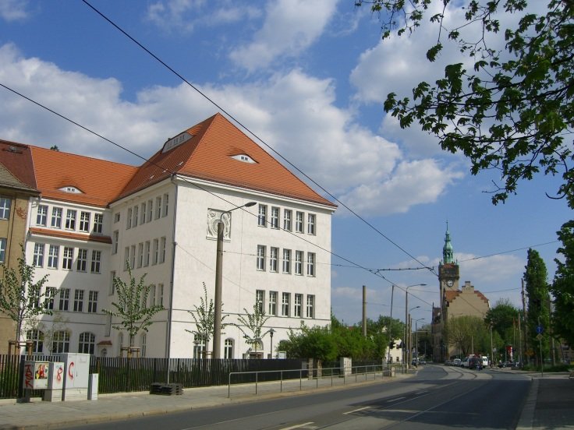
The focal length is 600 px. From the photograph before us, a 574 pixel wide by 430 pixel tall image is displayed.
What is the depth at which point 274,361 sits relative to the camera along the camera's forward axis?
3450cm

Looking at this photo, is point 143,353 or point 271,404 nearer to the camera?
point 271,404

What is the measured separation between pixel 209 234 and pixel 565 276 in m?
26.2

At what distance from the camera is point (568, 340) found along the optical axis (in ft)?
104

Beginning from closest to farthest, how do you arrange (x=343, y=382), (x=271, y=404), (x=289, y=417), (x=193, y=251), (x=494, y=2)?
(x=494, y=2) < (x=289, y=417) < (x=271, y=404) < (x=343, y=382) < (x=193, y=251)

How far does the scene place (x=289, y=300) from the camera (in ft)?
160

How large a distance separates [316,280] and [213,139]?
14.8 metres

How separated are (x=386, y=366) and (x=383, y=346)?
1.71m

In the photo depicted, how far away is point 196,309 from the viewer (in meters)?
40.8

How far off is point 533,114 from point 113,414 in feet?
47.1

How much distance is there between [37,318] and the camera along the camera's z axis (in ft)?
153

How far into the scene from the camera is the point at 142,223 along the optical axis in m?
48.7

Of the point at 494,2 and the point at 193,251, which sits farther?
the point at 193,251

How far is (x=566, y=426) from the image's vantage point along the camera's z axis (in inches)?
553

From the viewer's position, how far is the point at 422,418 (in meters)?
16.5

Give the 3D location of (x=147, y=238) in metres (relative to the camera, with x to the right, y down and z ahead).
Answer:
(-10.93, 1.87, 46.88)

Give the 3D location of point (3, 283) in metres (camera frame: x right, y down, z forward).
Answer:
(-18.38, 4.48, 38.73)

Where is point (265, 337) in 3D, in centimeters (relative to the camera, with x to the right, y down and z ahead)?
(-168, 960, 4669)

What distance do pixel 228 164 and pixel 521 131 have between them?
39960 millimetres

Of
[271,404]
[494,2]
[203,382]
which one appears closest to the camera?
[494,2]

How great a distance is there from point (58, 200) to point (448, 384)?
113 feet

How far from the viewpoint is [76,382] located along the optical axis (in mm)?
21161
